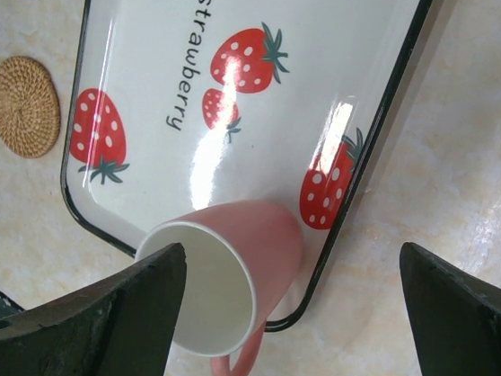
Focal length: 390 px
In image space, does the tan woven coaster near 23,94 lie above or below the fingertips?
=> above
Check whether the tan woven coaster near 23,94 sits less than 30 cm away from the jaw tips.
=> no
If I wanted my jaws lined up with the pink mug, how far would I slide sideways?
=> left 3.0 cm
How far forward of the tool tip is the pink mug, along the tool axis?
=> 4.0 cm
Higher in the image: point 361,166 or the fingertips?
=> point 361,166
